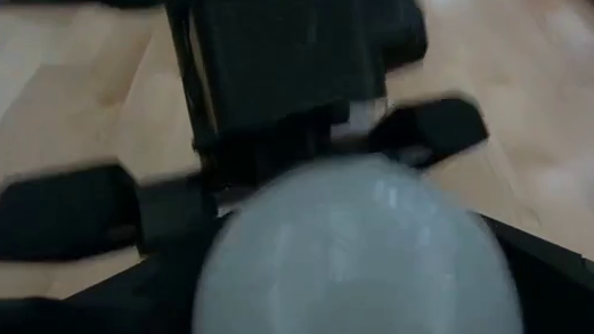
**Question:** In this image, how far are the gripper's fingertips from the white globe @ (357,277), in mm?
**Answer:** It's 44 mm.

